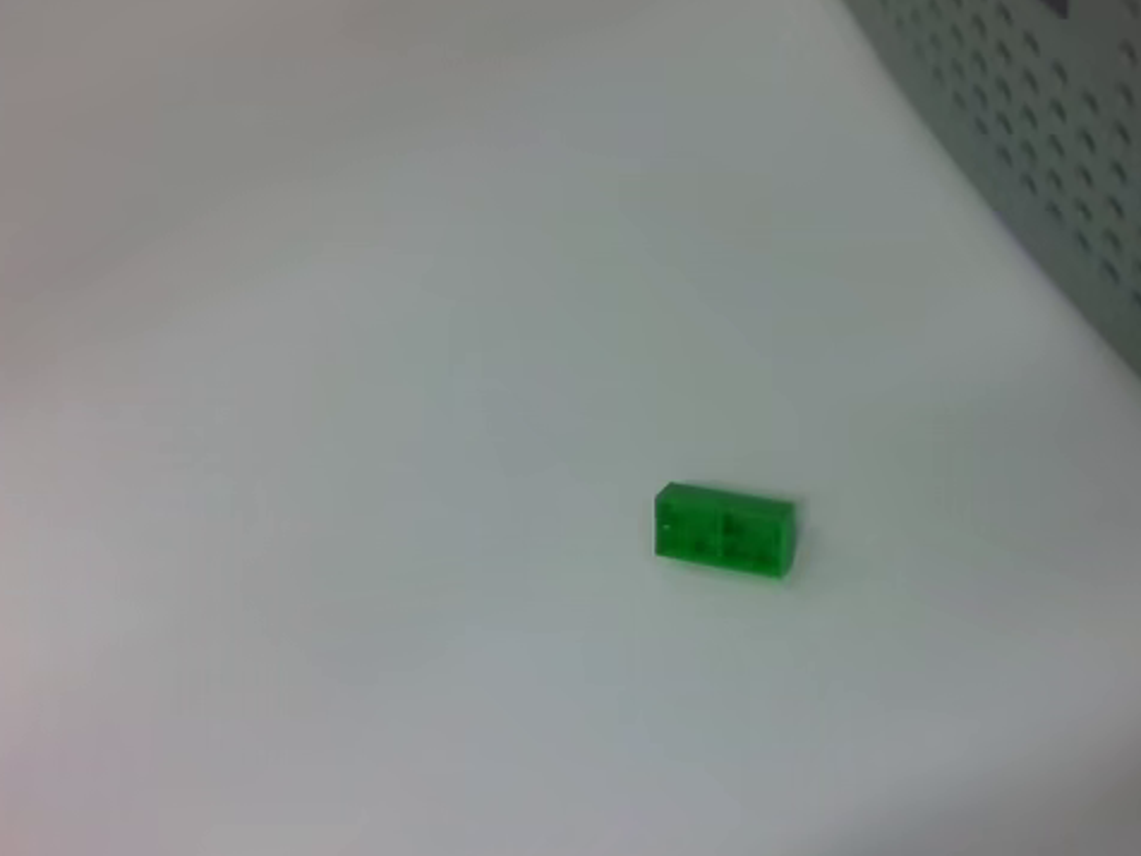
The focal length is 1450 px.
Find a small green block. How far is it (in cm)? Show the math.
Location: (717, 528)
Opposite edges: (654, 518), (794, 541)
Size in the image = sqrt((794 - 654)^2 + (541 - 518)^2) = 142 px
Physical size ≈ 3.4 cm
Distance = focal length * physical size / size in the image = 1450 * 3.4 / 142 = 34.7 cm
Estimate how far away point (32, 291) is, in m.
0.449
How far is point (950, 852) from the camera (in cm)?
29.5
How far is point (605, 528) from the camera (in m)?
0.354
